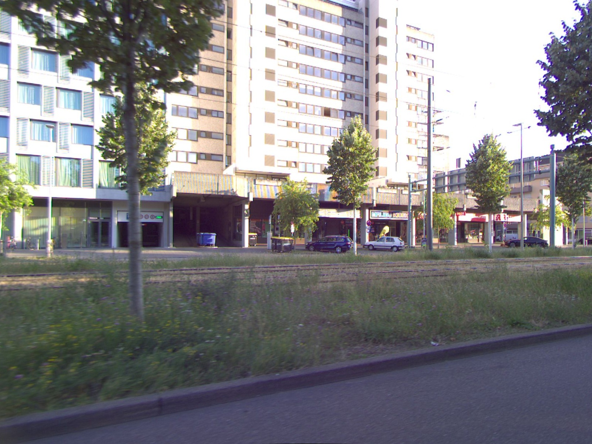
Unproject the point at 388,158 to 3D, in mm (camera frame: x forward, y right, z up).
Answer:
(55903, 14400, 9485)

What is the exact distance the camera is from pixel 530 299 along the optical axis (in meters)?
6.34

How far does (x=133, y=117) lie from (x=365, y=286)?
15.3 ft

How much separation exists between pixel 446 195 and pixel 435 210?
8.29ft

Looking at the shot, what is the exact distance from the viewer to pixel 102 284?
6.59 meters

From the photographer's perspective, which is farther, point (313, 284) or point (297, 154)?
point (297, 154)

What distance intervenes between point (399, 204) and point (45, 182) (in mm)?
38493

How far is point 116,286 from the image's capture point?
6226 millimetres

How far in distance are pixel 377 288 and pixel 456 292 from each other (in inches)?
57.6

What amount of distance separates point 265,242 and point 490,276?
103 ft

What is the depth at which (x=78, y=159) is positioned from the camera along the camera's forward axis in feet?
105

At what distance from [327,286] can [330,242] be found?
1031 inches

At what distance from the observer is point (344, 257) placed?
16313mm

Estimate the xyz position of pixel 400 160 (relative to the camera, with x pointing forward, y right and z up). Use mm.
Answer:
(56789, 16452, 9320)

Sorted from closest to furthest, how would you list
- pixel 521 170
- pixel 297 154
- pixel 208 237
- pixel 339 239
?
pixel 521 170 < pixel 339 239 < pixel 208 237 < pixel 297 154

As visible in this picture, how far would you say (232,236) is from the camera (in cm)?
4275

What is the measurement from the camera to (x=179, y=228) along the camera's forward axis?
49916 mm

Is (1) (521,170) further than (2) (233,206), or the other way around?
(2) (233,206)

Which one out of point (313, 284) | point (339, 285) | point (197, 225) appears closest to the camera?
point (339, 285)

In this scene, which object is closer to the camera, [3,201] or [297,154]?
[3,201]

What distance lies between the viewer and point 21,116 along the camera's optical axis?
3054cm

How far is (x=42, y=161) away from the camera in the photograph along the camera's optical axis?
101ft

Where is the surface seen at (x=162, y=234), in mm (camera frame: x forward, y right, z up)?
(36160, -12939, -1172)
